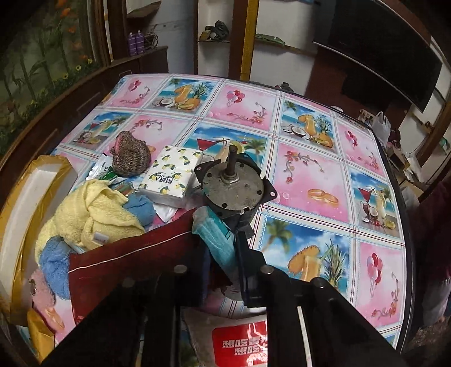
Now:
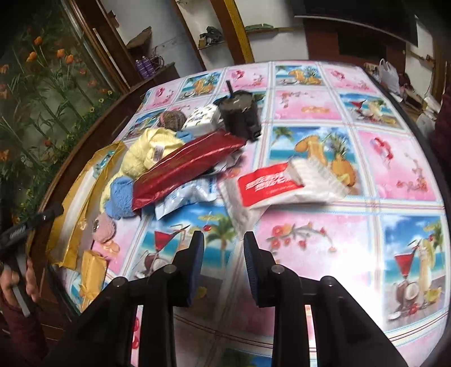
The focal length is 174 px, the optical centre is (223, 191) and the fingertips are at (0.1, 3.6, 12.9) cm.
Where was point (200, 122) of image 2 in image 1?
[167, 190]
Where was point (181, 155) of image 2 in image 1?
[131, 260]
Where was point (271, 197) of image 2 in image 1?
out of view
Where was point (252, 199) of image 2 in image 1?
[229, 364]
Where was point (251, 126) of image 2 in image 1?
[241, 226]
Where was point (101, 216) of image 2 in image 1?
[37, 274]
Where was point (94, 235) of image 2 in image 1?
[33, 297]
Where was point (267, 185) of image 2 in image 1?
[249, 352]
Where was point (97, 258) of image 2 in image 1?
[43, 333]
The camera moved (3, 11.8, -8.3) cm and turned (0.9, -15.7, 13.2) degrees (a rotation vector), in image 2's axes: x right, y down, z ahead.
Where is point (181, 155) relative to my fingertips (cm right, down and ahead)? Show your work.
Same point in image 1: (131, 260)
Lens distortion: too large to triangulate
Depth by eye ≈ 20.9 cm
Right of the camera ≈ -5.2 cm
Down from the camera ≈ -4.4 cm
Offset = (right, down, depth) - fingertips = (-5.2, -4.4, 20.9) - (0.1, 3.6, 12.9) = (-5.3, -8.0, 8.0) cm
Between the fingers? no
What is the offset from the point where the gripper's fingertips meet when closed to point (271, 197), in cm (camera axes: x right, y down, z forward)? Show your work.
Same point in image 1: out of view, so can't triangulate
Depth by eye ≈ 14.9 cm
Right of the camera ≈ 4.3 cm
Down from the camera ≈ 0.6 cm
Offset = (right, down, depth) - fingertips = (4.3, 0.6, 14.9) - (0.1, 3.6, 12.9) = (4.2, -3.0, 2.0) cm
Between the fingers? no
